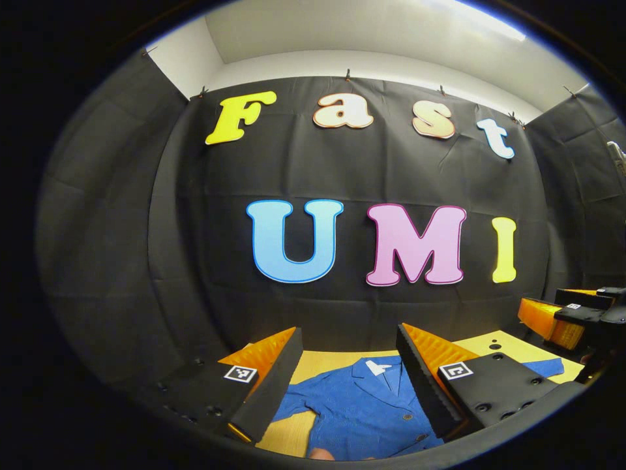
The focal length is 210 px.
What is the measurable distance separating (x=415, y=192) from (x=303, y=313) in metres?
0.628

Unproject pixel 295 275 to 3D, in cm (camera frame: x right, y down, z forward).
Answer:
(-6.0, 15.5, 68.8)

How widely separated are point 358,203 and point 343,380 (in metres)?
0.663

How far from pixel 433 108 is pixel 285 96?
0.695 metres

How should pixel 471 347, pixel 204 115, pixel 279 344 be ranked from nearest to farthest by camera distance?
pixel 279 344 < pixel 471 347 < pixel 204 115

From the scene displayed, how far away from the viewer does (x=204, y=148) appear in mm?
755

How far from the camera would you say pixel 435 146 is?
66.5 centimetres

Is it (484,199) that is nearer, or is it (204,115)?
(484,199)

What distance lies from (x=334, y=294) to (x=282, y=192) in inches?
17.15

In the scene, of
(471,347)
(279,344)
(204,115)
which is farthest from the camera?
(204,115)

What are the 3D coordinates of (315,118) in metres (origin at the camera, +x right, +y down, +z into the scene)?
(-0.007, -0.537, 0.728)

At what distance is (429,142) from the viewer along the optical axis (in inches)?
26.38

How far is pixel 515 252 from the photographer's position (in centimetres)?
57.0

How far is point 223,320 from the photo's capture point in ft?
2.441

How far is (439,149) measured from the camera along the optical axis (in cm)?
66.2

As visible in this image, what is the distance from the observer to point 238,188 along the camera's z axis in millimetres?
725

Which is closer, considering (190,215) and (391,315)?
(391,315)

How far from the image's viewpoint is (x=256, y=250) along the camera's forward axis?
2.315 feet

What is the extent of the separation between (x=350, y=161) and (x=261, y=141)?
1.192 feet

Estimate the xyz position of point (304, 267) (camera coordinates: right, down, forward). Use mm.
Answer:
(-31, 124, 687)

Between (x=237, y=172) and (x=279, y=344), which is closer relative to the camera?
(x=279, y=344)

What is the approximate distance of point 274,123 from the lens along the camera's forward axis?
742 millimetres

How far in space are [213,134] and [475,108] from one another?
1.345 meters
